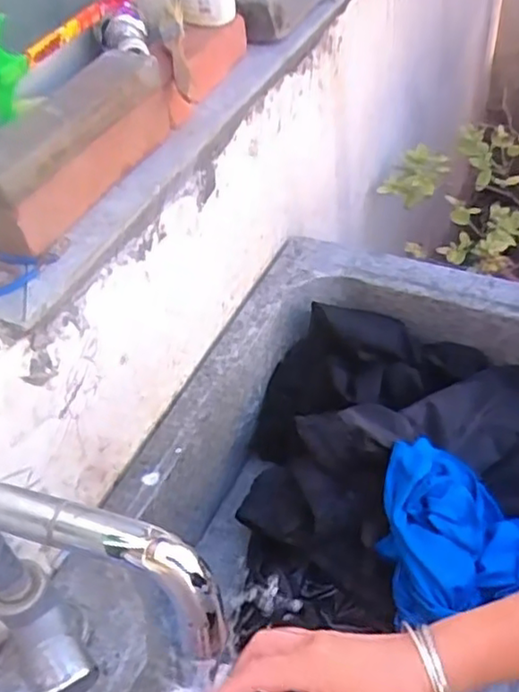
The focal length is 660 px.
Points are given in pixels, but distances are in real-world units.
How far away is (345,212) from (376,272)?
23.6 cm

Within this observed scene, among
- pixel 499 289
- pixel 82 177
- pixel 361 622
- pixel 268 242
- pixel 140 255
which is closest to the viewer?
pixel 82 177

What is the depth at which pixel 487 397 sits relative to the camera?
71.2 centimetres

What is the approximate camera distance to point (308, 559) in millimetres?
703

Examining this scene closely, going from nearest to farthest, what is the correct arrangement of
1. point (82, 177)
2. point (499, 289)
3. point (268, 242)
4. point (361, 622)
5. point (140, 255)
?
point (82, 177), point (140, 255), point (361, 622), point (499, 289), point (268, 242)

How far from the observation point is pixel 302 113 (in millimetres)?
846

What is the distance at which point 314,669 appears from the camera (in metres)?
0.399

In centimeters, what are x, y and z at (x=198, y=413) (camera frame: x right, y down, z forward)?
(-6.3, 7.0, 69.0)

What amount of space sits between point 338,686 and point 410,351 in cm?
44.2

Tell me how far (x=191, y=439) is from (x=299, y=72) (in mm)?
462

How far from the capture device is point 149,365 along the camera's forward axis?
0.650 m

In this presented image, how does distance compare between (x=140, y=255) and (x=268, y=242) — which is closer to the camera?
(x=140, y=255)

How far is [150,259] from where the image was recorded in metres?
0.609

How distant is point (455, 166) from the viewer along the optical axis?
43.79 inches

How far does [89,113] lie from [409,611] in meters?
0.533

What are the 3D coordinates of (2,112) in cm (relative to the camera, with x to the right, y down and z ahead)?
(-20.9, -19.0, 55.6)

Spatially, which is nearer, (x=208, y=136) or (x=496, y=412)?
(x=208, y=136)

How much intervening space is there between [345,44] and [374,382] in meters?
0.473

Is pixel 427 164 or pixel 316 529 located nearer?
pixel 316 529

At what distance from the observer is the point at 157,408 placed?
0.684m

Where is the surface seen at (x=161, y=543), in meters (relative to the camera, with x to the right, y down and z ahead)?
(-0.048, 0.097, 0.325)

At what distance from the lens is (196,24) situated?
0.681 m

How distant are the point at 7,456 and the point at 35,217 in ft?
0.581
